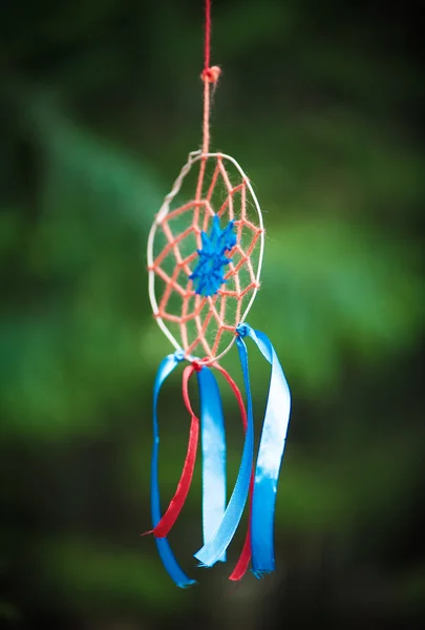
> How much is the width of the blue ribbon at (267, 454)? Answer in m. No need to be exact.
0.01m
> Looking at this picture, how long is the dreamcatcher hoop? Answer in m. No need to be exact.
0.12m
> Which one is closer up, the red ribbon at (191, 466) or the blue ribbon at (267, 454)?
the blue ribbon
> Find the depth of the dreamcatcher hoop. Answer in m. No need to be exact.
0.66m
